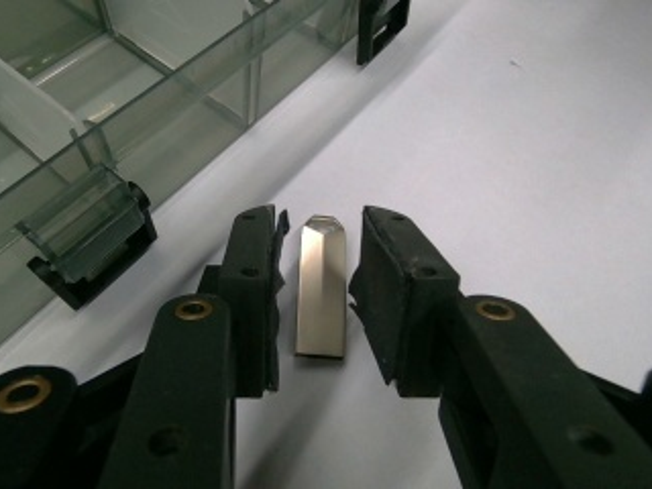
Question: Camera distance of the point at <443, 176>? In millimeters, please.
Answer: 141

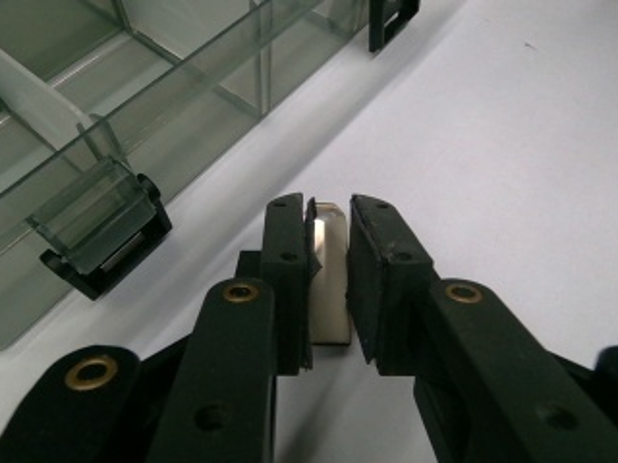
Question: Camera distance of the point at <246, 122>? In millimeters, please.
Answer: 124

